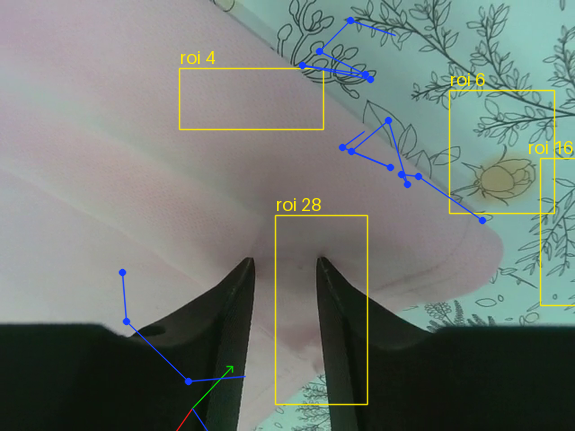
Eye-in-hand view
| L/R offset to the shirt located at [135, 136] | left 5.7 centimetres |
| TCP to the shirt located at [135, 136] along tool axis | 2.9 centimetres |
